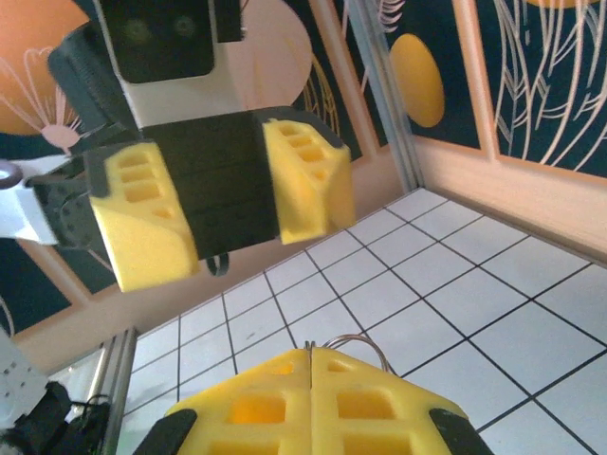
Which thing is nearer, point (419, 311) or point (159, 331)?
point (419, 311)

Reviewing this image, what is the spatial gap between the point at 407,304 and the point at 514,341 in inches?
6.04

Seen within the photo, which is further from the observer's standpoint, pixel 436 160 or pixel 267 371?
pixel 436 160

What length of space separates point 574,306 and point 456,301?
13.6 cm

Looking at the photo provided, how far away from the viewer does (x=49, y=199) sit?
10.20 inches

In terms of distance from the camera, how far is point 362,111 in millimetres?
811

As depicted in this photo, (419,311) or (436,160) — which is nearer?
(419,311)

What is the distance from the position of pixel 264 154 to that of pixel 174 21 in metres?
0.065

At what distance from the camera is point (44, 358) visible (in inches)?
31.44

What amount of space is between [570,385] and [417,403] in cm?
41.7

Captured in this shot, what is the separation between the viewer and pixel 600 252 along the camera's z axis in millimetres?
493

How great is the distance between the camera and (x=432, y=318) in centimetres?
51.9

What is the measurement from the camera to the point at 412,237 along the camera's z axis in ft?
2.290

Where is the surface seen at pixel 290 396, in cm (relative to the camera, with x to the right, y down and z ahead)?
(-0.2, 3.0, 6.8)

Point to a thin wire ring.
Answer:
[365, 343]

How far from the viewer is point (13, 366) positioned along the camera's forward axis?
45.7 cm

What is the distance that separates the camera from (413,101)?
2.469 ft

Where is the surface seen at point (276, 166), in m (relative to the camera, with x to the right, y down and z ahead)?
(-0.011, -0.028, 0.161)
